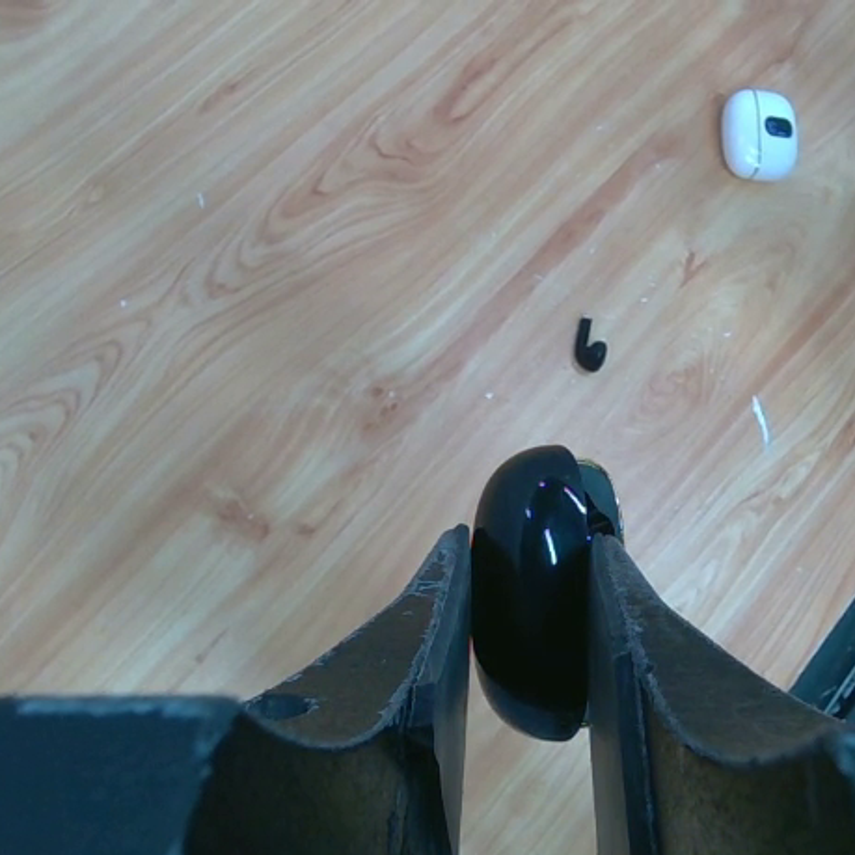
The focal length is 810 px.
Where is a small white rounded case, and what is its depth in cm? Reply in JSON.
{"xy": [759, 135], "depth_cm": 46.7}
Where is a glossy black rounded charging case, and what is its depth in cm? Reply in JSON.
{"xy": [533, 615], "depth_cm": 13.4}
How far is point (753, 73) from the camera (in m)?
0.499
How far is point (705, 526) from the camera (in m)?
0.455
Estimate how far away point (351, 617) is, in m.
0.400
